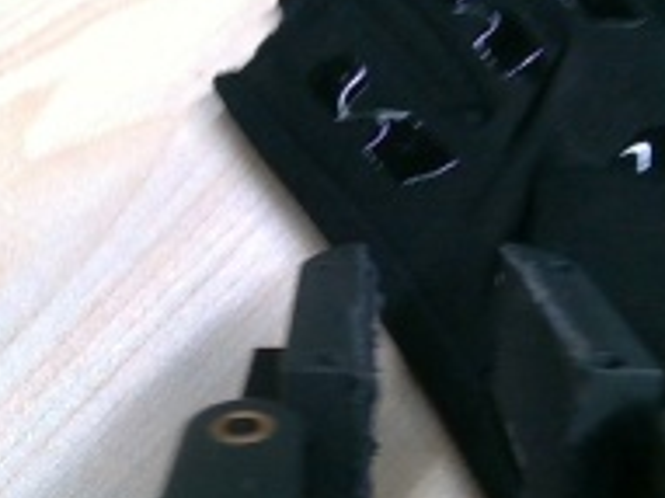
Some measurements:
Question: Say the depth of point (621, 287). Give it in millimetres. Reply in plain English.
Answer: I'd say 113 mm.

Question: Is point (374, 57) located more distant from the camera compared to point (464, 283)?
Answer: Yes

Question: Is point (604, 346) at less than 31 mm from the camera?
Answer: No

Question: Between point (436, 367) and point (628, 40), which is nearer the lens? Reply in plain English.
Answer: Looks like point (436, 367).

